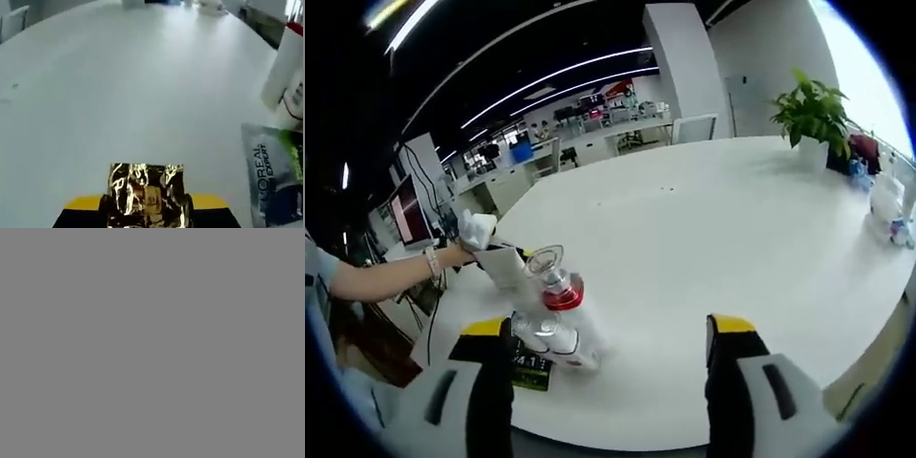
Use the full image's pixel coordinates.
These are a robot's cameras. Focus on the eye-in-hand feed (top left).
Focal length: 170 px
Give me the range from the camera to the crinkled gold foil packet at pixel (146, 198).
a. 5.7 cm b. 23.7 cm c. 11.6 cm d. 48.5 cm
c. 11.6 cm
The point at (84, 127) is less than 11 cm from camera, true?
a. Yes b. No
b. No
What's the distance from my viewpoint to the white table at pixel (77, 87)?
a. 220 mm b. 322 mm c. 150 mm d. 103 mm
a. 220 mm
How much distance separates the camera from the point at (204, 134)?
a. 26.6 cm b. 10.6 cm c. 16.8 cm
c. 16.8 cm
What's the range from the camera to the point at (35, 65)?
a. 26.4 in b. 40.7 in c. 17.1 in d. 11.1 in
d. 11.1 in
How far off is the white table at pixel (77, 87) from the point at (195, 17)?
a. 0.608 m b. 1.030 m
a. 0.608 m
